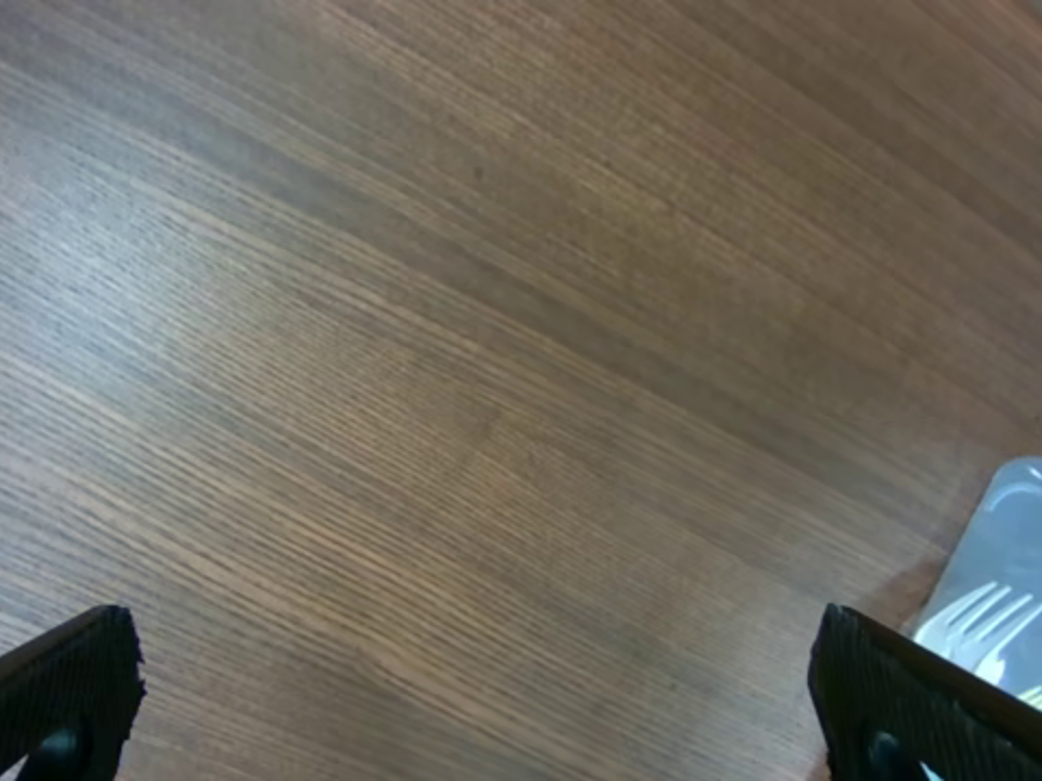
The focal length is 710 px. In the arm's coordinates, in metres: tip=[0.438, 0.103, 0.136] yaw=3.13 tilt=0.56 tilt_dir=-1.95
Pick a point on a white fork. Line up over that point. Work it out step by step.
White fork: pixel (958, 638)
Spot straight below the gripper: (378, 518)
Error right in the picture: about 0.242 m
Error up in the picture: about -0.054 m
Picture right, in the arm's axes = (cos(yaw), sin(yaw)) = (cos(3.13), sin(3.13)) = (-1.000, 0.012)
Picture up, in the arm's axes = (-sin(yaw), cos(yaw)) = (-0.012, -1.000)
Move = error right * picture right + error up * picture up = 0.242 * (-1.000, 0.012) + (-0.054) * (-0.012, -1.000) = (-0.241, 0.057) m
Target = tip + move = (0.438, 0.103) + (-0.241, 0.057) = (0.197, 0.160) m
Length of the move = sqrt((-0.241)^2 + 0.057^2) = 0.248 m
Lined up already (within 0.02 m)? 0.248 >= 0.02, so no
